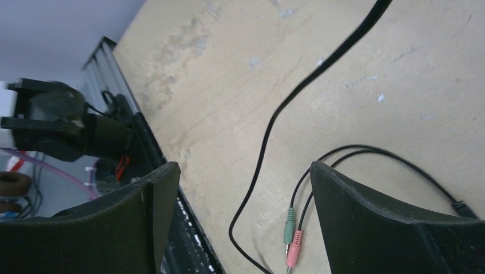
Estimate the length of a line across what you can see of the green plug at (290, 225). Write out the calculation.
True size ≈ 4.7 cm
Opposite edges: (285, 257), (293, 207)
Size in the image = √((293 − 285)² + (257 − 207)²) = 51 px
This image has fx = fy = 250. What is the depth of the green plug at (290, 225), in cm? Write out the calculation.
Distance from the camera = focal length × true size ÷ size in the image = 250 × 4.7 ÷ 51 = 23.0 cm
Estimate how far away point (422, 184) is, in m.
0.188
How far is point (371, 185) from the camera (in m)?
0.206
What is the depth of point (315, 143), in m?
0.240
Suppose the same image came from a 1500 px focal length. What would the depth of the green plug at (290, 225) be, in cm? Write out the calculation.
Distance from the camera = focal length × true size ÷ size in the image = 1500 × 4.7 ÷ 51 = 138.2 cm
